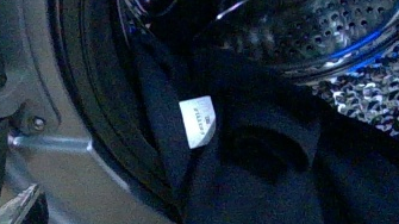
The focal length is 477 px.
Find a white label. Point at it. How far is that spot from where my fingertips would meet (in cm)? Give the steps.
Where the fingertips would meet: at (239, 202), depth ≈ 10.2 cm
White label: at (195, 122), depth ≈ 35.6 cm
Ahead = object depth - fingertip depth = 35.6 - 10.2 = 25.4 cm
Right of the fingertips ≈ -0.7 cm
Down from the fingertips ≈ -1.4 cm
Distance = √(ahead² + right² + down²) = √(25.4² + (-0.7)² + (-1.4)²) = 25.4 cm
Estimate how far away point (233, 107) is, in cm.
36.4
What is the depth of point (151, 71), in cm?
35.0
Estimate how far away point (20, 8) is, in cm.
28.2
